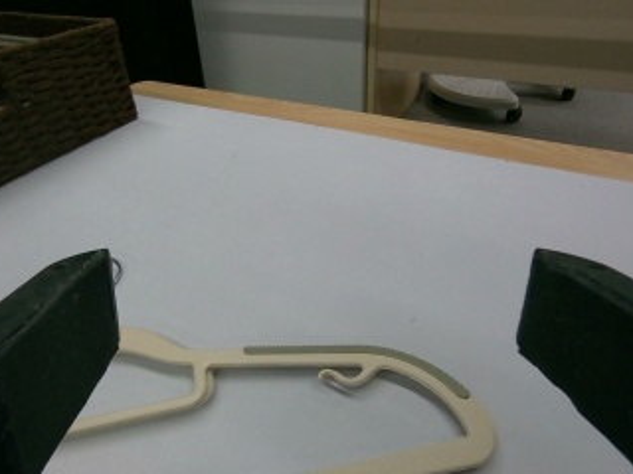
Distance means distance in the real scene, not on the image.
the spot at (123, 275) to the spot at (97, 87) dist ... 11.1 inches.
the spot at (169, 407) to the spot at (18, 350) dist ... 7.2 inches.
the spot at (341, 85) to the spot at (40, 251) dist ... 53.9 inches.
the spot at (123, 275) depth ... 12.2 inches.
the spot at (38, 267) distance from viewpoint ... 12.6 inches.
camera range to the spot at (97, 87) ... 18.7 inches.
